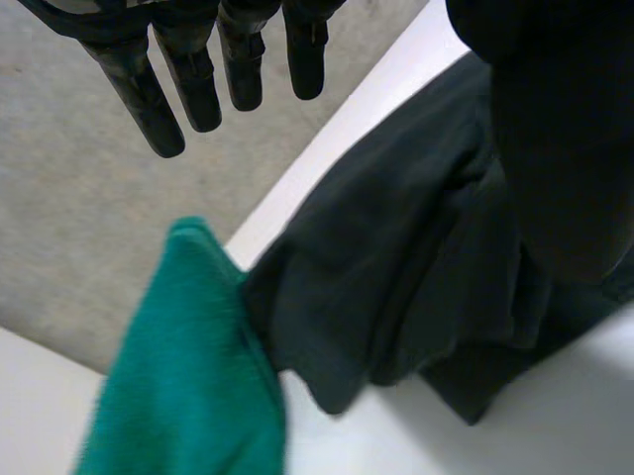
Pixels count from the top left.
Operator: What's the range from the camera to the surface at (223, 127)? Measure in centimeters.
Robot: approximately 63.1 centimeters
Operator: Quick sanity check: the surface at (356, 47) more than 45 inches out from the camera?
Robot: no
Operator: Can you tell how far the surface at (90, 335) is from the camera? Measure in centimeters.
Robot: approximately 63.6 centimeters
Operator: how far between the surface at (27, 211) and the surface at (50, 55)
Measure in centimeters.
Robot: approximately 22.1 centimeters
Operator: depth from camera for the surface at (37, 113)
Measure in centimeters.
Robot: approximately 53.8 centimeters
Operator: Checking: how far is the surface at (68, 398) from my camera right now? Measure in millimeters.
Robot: approximately 543 millimeters
